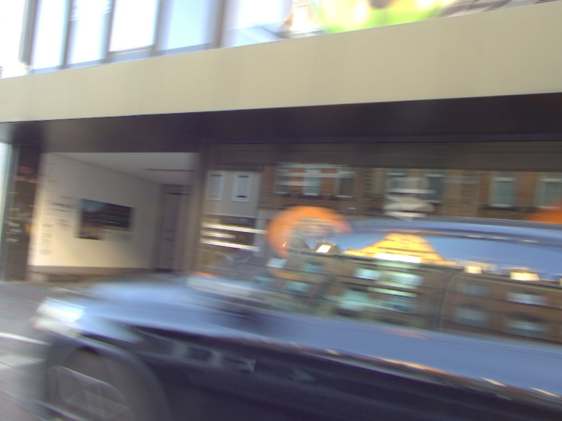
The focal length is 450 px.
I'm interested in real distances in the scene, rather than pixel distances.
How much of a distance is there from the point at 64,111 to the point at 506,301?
22.0 feet

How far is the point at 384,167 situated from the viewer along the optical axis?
6.99 m

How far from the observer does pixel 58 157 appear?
10.6 m

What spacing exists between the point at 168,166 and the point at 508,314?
9.15m

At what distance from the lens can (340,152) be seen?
6.74 metres

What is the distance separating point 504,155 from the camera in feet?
19.7

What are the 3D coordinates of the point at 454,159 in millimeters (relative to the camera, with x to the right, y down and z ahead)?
(2158, -607, 6135)

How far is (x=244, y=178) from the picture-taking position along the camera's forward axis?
8.50 metres

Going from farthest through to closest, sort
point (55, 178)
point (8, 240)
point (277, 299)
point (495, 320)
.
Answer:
point (55, 178)
point (8, 240)
point (277, 299)
point (495, 320)

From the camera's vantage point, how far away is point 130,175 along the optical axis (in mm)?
12675

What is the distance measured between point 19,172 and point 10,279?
2326mm

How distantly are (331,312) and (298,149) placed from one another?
12.7 ft

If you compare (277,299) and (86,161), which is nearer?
(277,299)

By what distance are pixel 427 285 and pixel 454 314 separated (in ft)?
0.49

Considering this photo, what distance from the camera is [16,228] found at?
31.5 ft

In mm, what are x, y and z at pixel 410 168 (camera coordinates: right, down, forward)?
(1825, -563, 6891)

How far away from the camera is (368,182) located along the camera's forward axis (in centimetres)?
739

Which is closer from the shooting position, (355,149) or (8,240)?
(355,149)

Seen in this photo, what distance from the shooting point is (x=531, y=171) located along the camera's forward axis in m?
6.31

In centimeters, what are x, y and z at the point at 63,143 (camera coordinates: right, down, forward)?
(-531, -160, 1064)

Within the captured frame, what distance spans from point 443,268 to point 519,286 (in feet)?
0.89

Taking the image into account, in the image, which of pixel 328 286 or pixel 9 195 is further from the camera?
pixel 9 195

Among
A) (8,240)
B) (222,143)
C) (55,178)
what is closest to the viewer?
(222,143)
